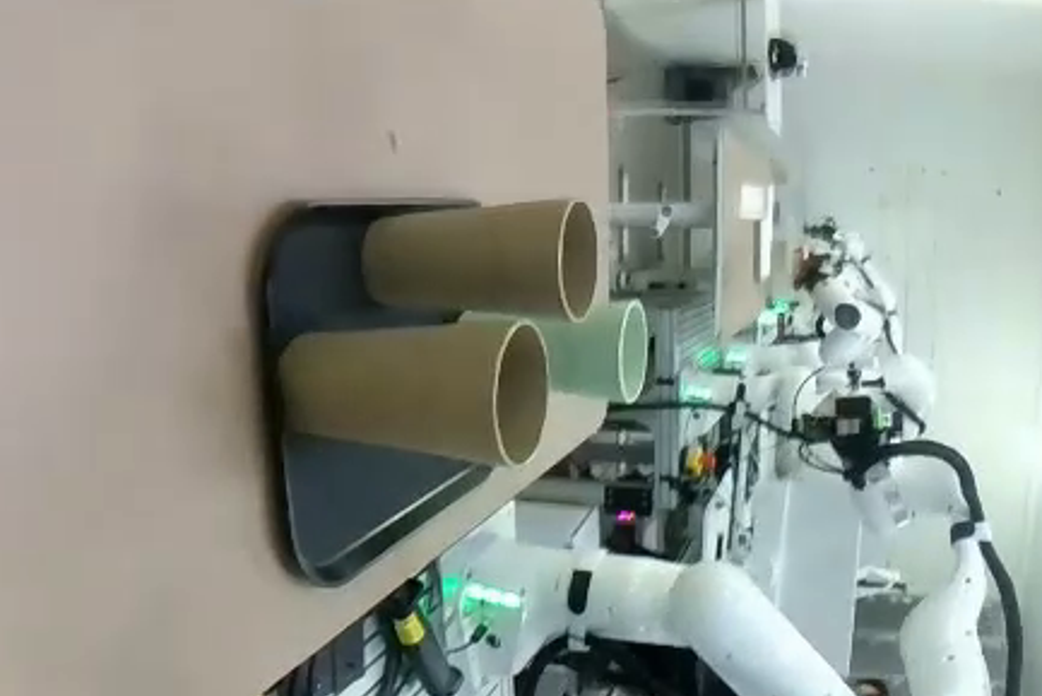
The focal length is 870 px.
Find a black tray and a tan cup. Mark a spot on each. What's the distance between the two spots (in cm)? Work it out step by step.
Black tray: at (347, 499), depth ~ 61.3 cm
Tan cup: at (504, 258), depth ~ 56.1 cm
Offset in the image plane ~ 20.0 cm
Depth offset = 61.3 - 56.1 = 5.2 cm
Total distance = sqrt(offset in the image plane**2 + depth offset**2) = sqrt(20.0**2 + 5.2**2) = 20.7 cm
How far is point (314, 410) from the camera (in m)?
0.52
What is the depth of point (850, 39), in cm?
427.5
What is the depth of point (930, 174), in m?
5.19
